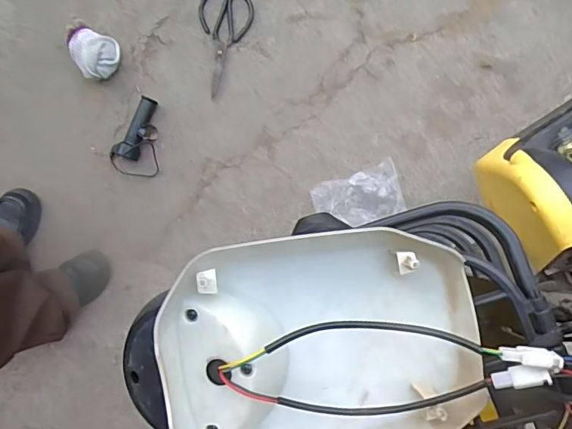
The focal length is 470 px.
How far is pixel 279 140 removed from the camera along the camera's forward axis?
0.982 metres

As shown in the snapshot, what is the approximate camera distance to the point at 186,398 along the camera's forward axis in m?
0.349

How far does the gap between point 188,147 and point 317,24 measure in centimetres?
36.9

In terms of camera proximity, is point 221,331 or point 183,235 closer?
point 221,331

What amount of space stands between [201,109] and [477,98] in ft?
1.855

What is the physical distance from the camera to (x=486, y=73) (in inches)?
37.85

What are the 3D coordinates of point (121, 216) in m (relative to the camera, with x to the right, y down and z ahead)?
(-0.350, 0.004, 0.996)

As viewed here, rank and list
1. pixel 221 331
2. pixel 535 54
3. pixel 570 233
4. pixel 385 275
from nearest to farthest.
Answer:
pixel 221 331 → pixel 385 275 → pixel 570 233 → pixel 535 54

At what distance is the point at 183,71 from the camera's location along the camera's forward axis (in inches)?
38.81

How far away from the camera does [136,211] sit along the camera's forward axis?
99.8 cm

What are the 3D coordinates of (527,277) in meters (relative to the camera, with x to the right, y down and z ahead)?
(0.189, 0.049, 0.371)

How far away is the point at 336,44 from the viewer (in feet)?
3.176

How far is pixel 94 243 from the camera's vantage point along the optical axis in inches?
38.88

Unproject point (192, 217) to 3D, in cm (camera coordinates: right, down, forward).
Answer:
(-19.9, 0.7, 99.8)

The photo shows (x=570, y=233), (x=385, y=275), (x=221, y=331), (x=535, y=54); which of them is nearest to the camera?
(x=221, y=331)

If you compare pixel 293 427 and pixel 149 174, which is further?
pixel 149 174

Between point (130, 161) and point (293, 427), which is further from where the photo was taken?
point (130, 161)

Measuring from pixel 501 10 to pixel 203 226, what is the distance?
751mm

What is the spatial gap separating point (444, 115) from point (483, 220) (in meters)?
0.636

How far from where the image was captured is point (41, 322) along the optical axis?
0.888 m

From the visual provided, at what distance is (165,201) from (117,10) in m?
0.415

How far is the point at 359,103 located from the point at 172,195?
43.6cm

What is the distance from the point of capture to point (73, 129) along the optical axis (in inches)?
39.24
